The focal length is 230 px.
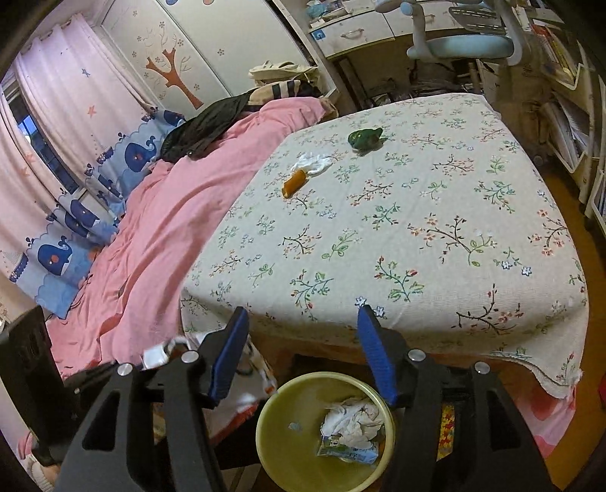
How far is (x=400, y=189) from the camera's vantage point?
243 millimetres

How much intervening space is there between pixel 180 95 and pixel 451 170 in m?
1.867

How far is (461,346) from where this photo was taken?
0.150 meters

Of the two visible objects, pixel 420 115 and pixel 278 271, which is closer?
pixel 278 271

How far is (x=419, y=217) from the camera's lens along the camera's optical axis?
20.3cm

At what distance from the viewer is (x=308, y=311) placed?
206mm

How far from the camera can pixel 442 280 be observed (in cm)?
15.2

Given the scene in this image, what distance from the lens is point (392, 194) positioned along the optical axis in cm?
24.5

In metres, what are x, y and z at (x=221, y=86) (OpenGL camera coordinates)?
(-0.542, 1.117, -1.182)

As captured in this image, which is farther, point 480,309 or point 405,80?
point 405,80

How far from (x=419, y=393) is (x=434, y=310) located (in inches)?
4.16

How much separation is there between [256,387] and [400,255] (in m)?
0.158

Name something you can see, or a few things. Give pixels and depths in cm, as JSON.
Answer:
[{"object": "green crumpled wrapper", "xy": [364, 138], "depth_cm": 32.5}, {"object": "floral table", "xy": [417, 227], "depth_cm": 19.7}, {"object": "white tissue", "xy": [313, 163], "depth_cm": 36.7}, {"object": "yellow-green trash bin", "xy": [273, 428], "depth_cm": 32.0}, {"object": "pink bed", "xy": [159, 227], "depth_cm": 42.9}]

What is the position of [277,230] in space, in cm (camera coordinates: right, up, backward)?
(-3.4, 3.2, -30.8)

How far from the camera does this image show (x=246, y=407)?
0.496 ft

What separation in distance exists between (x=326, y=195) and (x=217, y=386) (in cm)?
27.9

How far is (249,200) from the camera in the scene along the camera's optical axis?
417 millimetres

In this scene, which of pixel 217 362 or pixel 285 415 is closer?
pixel 217 362
